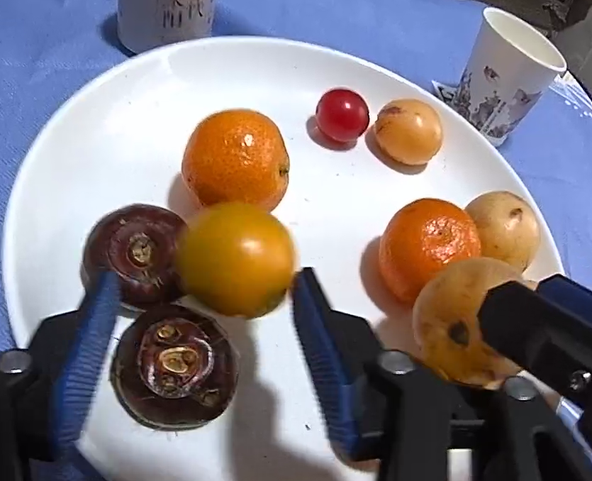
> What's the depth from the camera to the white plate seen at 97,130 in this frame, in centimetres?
Roughly 17.2 centimetres.
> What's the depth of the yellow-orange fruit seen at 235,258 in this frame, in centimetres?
Roughly 12.3 centimetres.
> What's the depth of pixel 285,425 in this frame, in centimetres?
Roughly 14.9 centimetres.
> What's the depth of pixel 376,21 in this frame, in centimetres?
Roughly 36.3 centimetres.
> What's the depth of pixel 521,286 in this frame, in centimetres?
Roughly 10.6 centimetres.
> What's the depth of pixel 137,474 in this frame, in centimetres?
Roughly 10.0 centimetres.
